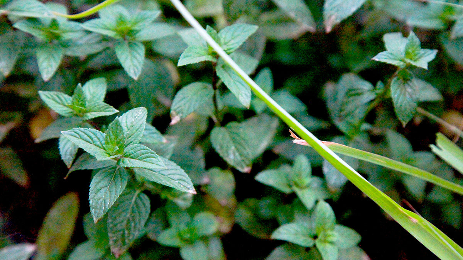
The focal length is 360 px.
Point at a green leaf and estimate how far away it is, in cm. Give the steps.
Location: (127, 220)
Edges: (114, 255), (138, 191)
Size in pixels = sqrt((138 - 114)^2 + (255 - 191)^2) = 68 px
True size ≈ 4.6 cm
Distance = focal length * true size / size in pixels = 360 * 4.6 / 68 = 24.4 cm
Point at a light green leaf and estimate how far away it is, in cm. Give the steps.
Location: (243, 140)
Edges: (218, 152), (277, 123)
Size in pixels = sqrt((277 - 218)^2 + (152 - 123)^2) = 66 px
True size ≈ 5.3 cm
Distance = focal length * true size / size in pixels = 360 * 5.3 / 66 = 28.9 cm
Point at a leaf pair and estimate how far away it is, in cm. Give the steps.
Location: (296, 181)
Edges: (261, 171), (328, 195)
Size in pixels = sqrt((328 - 261)^2 + (195 - 171)^2) = 71 px
True size ≈ 5.8 cm
Distance = focal length * true size / size in pixels = 360 * 5.8 / 71 = 29.4 cm
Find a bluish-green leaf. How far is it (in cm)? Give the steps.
Location: (168, 176)
Edges: (134, 168), (192, 184)
Size in pixels = sqrt((192 - 134)^2 + (184 - 168)^2) = 60 px
True size ≈ 3.8 cm
Distance = focal length * true size / size in pixels = 360 * 3.8 / 60 = 22.8 cm
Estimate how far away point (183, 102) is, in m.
0.26
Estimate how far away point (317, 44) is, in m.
0.38
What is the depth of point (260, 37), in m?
0.35
